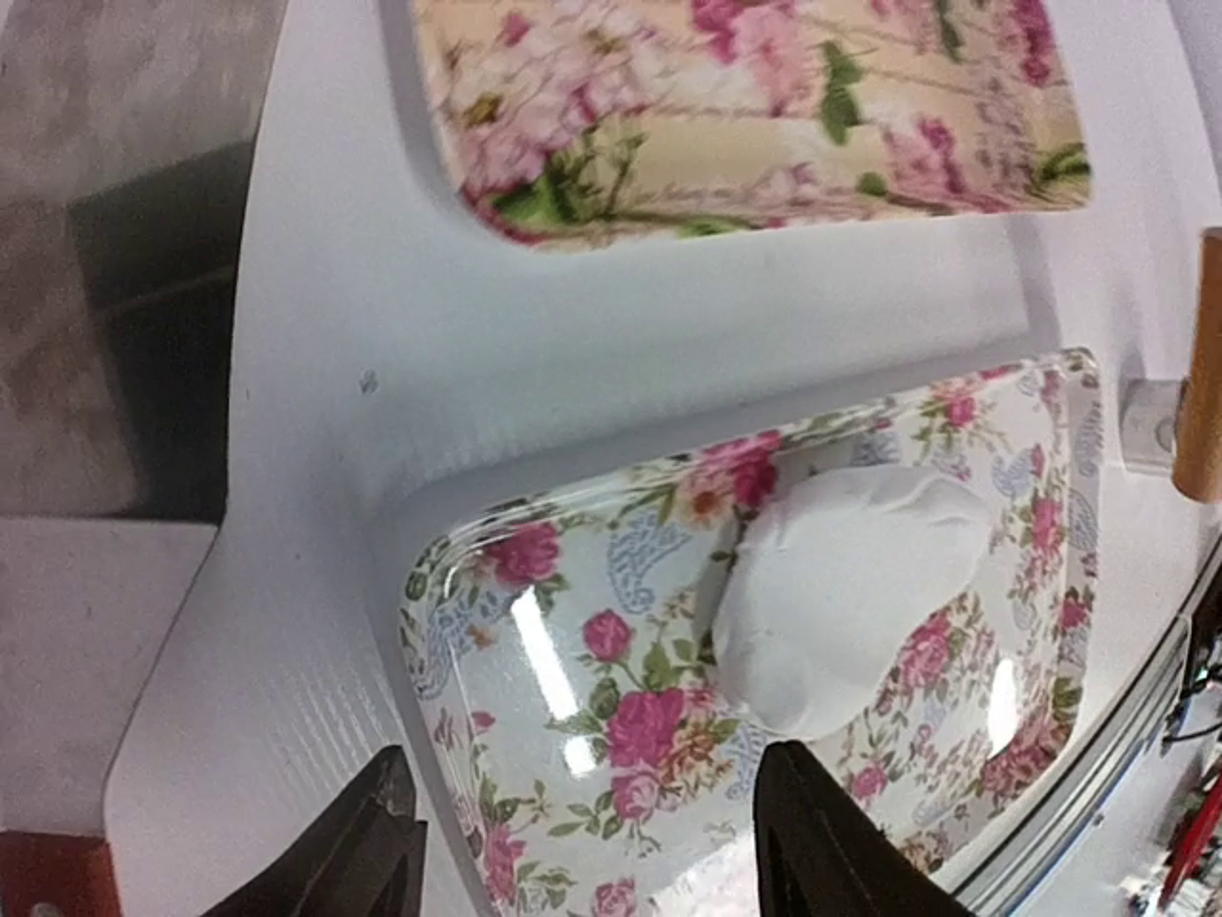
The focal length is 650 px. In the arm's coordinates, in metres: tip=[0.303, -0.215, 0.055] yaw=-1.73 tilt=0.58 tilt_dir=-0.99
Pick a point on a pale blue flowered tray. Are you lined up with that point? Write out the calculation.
Pale blue flowered tray: pixel (573, 650)
Spot straight below the gripper: (488, 654)
Gap right in the picture ≈ 0.022 m
Gap up in the picture ≈ -0.002 m
Picture right, in the arm's axes = (cos(yaw), sin(yaw)) = (cos(-1.73), sin(-1.73)) = (-0.159, -0.987)
Picture up, in the arm's axes = (-sin(yaw), cos(yaw)) = (0.987, -0.159)
Move = gap right · picture right + gap up · picture up = 0.022 · (-0.159, -0.987) + (-0.002) · (0.987, -0.159) = (-0.005, -0.021) m
Target = tip + move = (0.303, -0.215) + (-0.005, -0.021) = (0.298, -0.236) m
Length of the move = √((-0.005)² + (-0.021)²) = 0.022 m
Lined up (within 0.02 m)? 0.022 ≥ 0.02, so no
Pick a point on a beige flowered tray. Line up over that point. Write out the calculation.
Beige flowered tray: pixel (764, 96)
Spot straight below the gripper: (488, 654)
Gap right in the picture ≈ 0.078 m
Gap up in the picture ≈ 0.147 m
Picture right, in the arm's axes = (cos(yaw), sin(yaw)) = (cos(-1.73), sin(-1.73)) = (-0.159, -0.987)
Picture up, in the arm's axes = (-sin(yaw), cos(yaw)) = (0.987, -0.159)
Move = gap right · picture right + gap up · picture up = 0.078 · (-0.159, -0.987) + 0.147 · (0.987, -0.159) = (0.133, -0.100) m
Target = tip + move = (0.303, -0.215) + (0.133, -0.100) = (0.436, -0.315) m
Length of the move = √(0.133² + (-0.100)²) = 0.166 m
Lined up before moving (within 0.02 m)? 0.166 ≥ 0.02, so no
